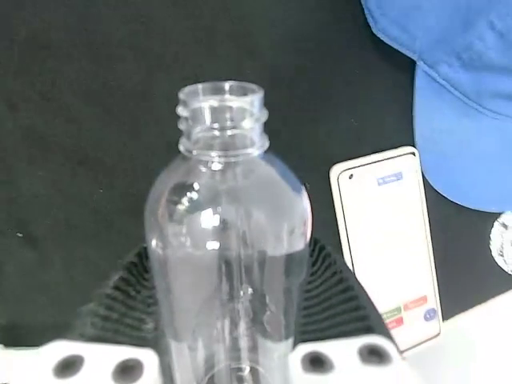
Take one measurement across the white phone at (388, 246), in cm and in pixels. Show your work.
Real span ≈ 15.5 cm
Endpoints: (371, 154), (407, 349)
Span in the image = √((407 - 371)² + (349 - 154)²) = 198 px
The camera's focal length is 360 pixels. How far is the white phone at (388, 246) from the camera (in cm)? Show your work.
Depth = focal length × real span / span in the image = 360 × 15.5 / 198 = 28.2 cm
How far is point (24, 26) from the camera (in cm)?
19.8
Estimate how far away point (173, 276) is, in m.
0.097
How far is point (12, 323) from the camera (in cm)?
20.5
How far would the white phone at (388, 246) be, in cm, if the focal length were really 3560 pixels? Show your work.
Depth = focal length × real span / span in the image = 3560 × 15.5 / 198 = 278.7 cm
